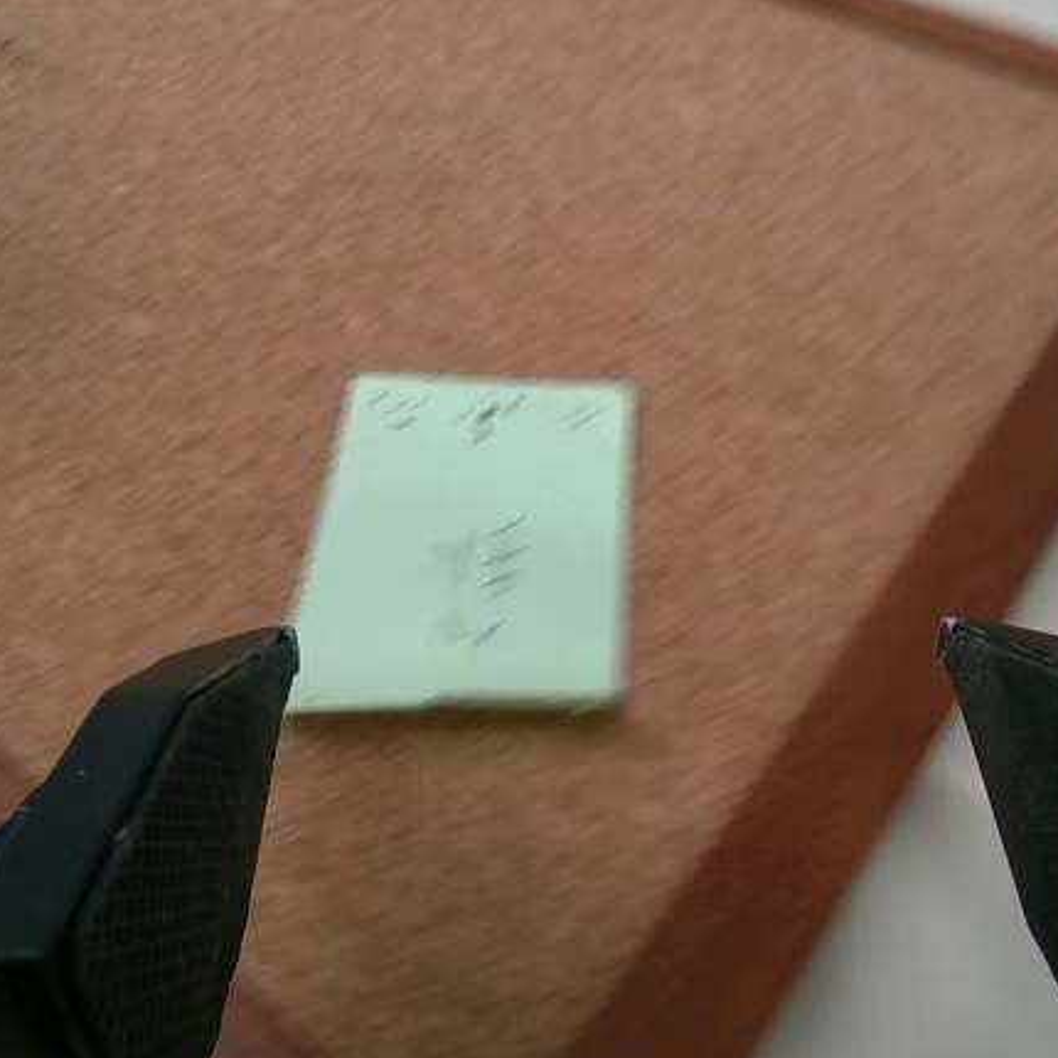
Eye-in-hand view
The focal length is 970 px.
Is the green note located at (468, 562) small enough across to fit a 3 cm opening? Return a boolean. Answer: false
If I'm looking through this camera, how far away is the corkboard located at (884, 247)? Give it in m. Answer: around 0.196 m
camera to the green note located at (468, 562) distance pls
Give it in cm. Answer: around 15.3 cm
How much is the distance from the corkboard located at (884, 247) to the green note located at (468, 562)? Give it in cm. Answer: around 11.3 cm
